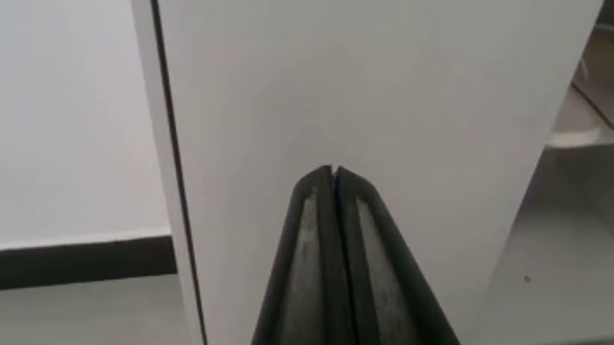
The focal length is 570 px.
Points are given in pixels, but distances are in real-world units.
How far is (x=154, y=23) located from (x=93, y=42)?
35.1 centimetres

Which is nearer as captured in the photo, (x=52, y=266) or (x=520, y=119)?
(x=520, y=119)

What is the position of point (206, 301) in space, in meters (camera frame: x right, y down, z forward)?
(-0.076, 0.097, 0.424)

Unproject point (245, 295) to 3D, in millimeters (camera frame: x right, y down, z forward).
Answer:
(-47, 95, 432)

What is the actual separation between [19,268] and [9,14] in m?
0.362

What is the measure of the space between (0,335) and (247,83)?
0.617m

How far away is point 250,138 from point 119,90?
351 mm

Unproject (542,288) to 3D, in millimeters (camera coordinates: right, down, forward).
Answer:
(270, 134, 653)

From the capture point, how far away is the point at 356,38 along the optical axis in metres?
0.314

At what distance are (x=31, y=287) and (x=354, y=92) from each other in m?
0.651

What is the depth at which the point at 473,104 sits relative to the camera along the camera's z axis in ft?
1.178

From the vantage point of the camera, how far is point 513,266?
0.671m

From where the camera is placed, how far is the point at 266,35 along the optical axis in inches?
11.84

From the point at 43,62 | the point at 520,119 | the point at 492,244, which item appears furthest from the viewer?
the point at 43,62

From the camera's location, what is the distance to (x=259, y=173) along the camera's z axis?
14.10 inches

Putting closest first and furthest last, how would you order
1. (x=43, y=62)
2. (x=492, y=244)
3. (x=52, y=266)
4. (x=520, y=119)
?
(x=520, y=119) → (x=492, y=244) → (x=43, y=62) → (x=52, y=266)

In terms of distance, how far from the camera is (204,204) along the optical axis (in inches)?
14.33

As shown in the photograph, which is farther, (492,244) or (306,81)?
(492,244)

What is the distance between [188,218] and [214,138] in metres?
0.064

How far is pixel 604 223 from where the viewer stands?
734 mm

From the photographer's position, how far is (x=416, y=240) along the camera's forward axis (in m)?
0.430

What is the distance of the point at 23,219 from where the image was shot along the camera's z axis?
724 millimetres
